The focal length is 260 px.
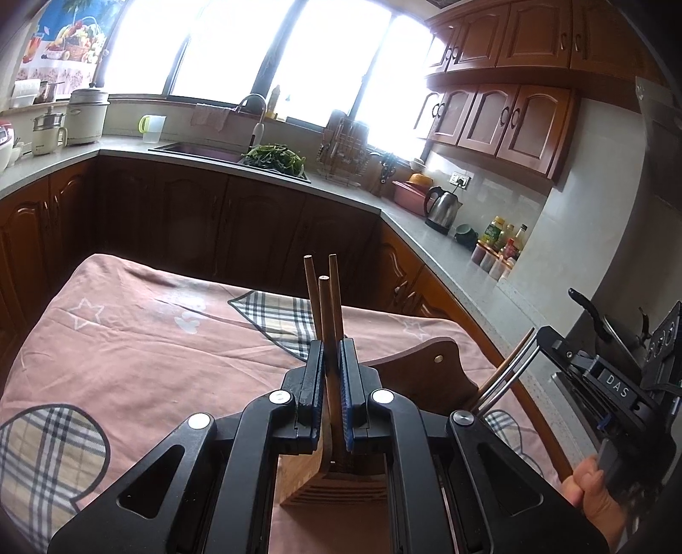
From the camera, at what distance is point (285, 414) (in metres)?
0.071

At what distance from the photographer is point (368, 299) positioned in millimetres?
1144

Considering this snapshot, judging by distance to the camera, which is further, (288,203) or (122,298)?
(288,203)

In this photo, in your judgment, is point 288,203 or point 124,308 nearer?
point 124,308

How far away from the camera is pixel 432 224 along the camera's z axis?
1318mm

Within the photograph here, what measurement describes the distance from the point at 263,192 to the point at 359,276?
1.964 feet

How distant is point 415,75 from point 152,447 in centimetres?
206.9

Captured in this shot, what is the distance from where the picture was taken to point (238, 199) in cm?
106.0

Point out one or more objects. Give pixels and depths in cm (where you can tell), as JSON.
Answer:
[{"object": "dark wooden board", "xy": [430, 366], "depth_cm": 16.5}, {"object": "wooden utensil holder", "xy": [336, 481], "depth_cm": 12.4}, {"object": "wooden chopstick", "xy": [325, 323]}, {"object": "pink tablecloth", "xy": [149, 340], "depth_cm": 26.6}]

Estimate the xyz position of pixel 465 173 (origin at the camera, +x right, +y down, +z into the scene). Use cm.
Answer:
(85.9, -66.6, 139.5)

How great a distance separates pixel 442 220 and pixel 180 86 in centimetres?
191.2

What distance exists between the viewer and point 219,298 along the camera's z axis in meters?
0.384

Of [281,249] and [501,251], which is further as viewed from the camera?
[281,249]

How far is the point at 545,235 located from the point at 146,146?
5.721 feet

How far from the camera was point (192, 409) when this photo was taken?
0.222 meters

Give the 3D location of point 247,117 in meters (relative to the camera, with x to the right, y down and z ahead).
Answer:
(-0.476, -0.956, 1.290)

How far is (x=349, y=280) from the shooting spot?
1354 millimetres

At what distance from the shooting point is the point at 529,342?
6.90 inches
